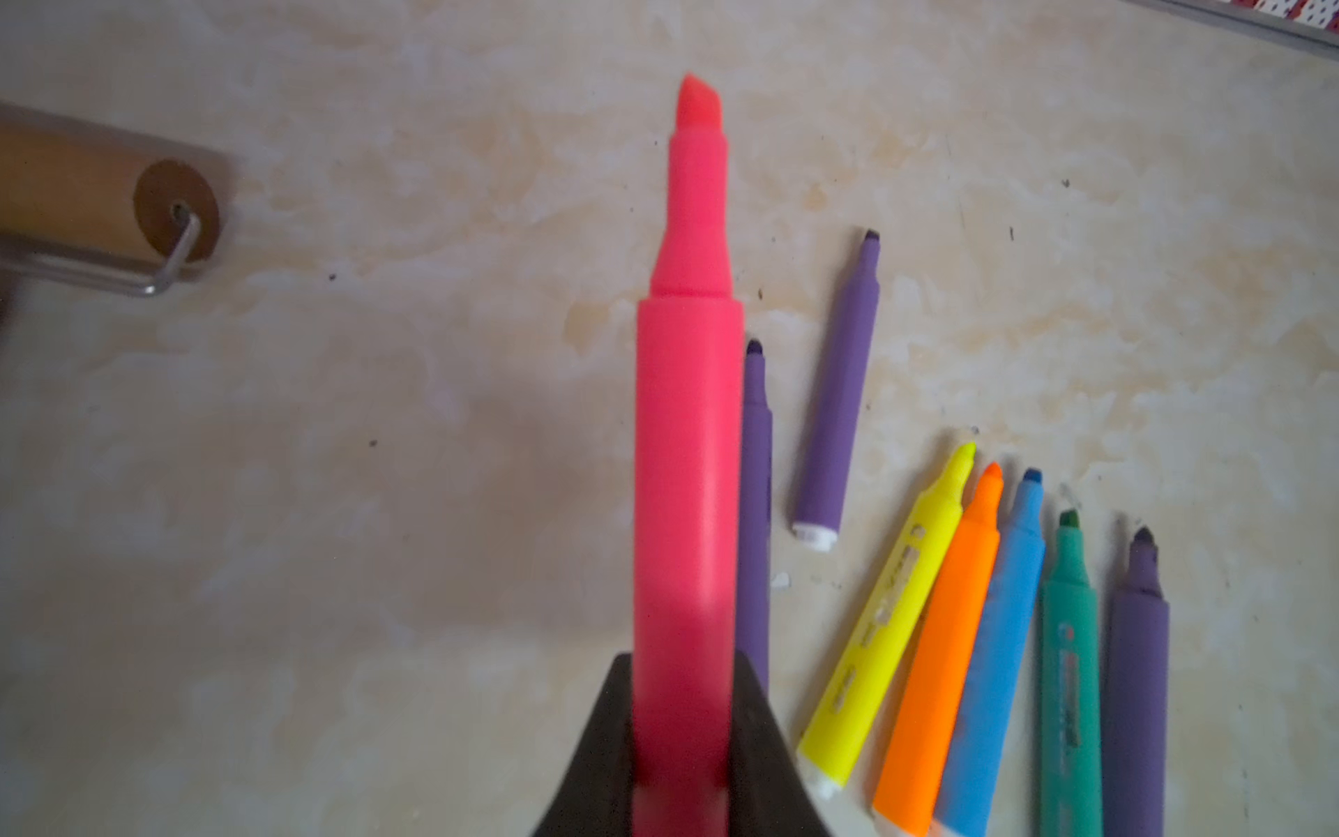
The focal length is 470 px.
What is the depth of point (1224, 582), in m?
0.190
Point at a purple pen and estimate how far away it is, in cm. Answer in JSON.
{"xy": [816, 524], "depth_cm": 15.6}
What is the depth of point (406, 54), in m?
0.186
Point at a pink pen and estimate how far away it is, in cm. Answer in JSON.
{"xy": [681, 768], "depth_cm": 6.6}
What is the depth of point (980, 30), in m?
0.245
